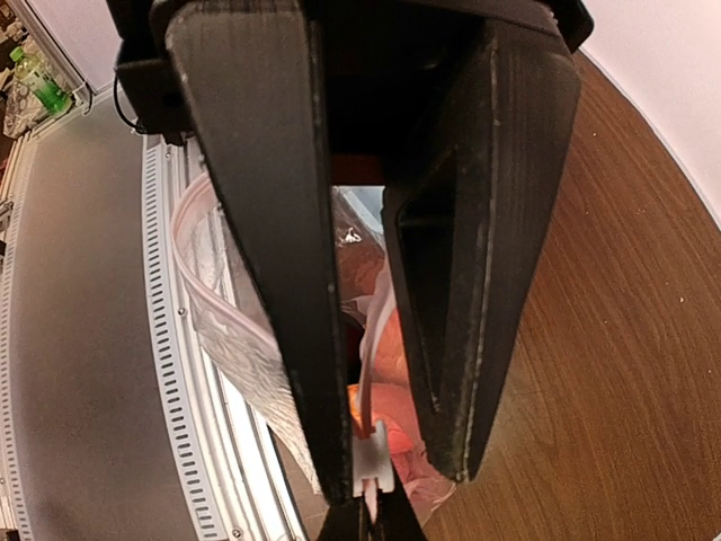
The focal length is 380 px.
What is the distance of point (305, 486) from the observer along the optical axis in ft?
1.173

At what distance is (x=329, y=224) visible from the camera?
4.6cm

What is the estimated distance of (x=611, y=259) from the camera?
42.0 cm

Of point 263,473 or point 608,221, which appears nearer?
point 263,473

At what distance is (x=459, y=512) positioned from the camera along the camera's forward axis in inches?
13.12

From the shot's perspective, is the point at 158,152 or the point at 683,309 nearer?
the point at 683,309

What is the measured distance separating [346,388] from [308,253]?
0.065 feet

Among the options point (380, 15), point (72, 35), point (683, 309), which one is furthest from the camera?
point (72, 35)

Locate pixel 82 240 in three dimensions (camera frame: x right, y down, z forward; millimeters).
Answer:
(-463, -45, 505)

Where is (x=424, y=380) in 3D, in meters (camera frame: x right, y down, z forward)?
(0.012, 0.023, 0.077)

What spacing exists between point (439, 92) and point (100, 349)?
0.546m

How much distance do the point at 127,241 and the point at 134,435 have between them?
0.279 metres

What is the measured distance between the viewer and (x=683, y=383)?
1.142ft

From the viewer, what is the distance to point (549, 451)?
13.64 inches

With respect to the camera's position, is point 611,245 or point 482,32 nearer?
point 482,32

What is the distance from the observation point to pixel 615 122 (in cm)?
50.4

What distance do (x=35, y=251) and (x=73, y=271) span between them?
5.52 inches

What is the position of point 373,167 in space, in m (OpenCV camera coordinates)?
(0.002, -0.027, 0.100)

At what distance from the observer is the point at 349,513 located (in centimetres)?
6.3

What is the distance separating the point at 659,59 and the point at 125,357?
36.42 inches

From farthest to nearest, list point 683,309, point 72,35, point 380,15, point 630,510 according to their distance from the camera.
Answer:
1. point 72,35
2. point 683,309
3. point 630,510
4. point 380,15

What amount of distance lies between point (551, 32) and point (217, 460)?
45.6 centimetres

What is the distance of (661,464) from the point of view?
0.316 metres
